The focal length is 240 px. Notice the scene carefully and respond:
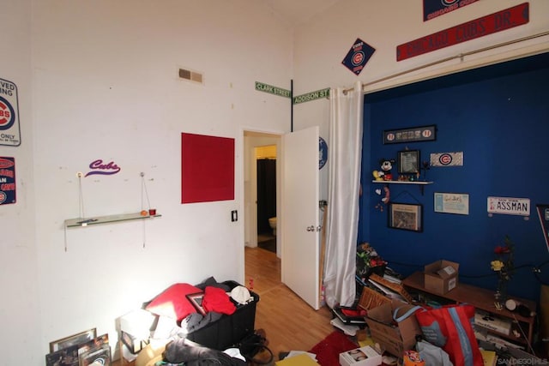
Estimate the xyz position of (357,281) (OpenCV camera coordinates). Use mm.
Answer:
(946, 1127, 2760)

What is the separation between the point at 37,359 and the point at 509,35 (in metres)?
4.01

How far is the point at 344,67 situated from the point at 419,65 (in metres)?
0.81

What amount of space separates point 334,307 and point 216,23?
3282mm

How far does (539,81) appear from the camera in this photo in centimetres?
212

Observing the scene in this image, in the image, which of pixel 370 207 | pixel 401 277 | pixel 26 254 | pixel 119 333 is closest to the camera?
pixel 26 254

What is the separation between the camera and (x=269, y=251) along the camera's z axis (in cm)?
470

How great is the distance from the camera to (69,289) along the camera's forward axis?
1788 millimetres

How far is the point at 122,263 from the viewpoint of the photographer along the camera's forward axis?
2.01 metres

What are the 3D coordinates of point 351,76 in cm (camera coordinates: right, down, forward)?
(87, -120, 272)

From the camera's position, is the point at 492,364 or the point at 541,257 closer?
the point at 492,364

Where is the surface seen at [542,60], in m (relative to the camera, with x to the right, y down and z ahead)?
(2.09, -0.96, 1.88)

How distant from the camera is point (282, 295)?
3053 mm

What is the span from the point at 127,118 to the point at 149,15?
3.07 ft

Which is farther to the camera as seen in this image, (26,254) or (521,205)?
(521,205)

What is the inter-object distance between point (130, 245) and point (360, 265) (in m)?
2.40

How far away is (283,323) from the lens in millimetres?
2477

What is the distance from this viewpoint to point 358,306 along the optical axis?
8.48 ft

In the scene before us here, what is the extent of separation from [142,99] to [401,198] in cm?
298

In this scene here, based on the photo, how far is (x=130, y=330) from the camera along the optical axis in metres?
1.86

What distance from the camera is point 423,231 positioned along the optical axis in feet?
9.21

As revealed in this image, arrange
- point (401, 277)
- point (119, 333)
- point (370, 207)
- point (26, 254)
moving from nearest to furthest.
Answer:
point (26, 254), point (119, 333), point (401, 277), point (370, 207)

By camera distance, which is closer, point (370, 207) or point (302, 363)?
point (302, 363)
